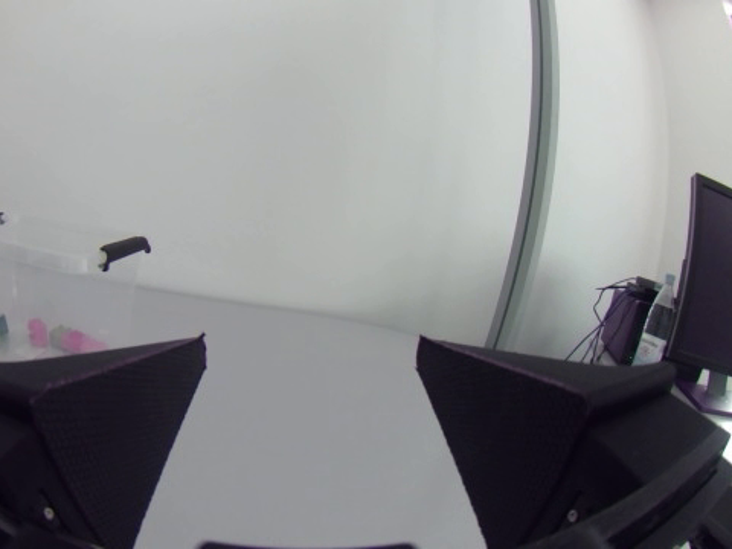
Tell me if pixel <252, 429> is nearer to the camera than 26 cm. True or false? false
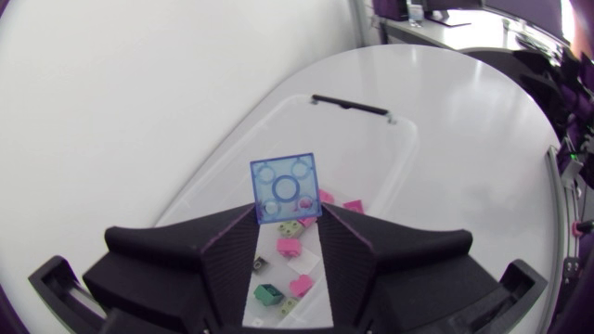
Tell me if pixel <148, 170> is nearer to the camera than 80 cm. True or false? true
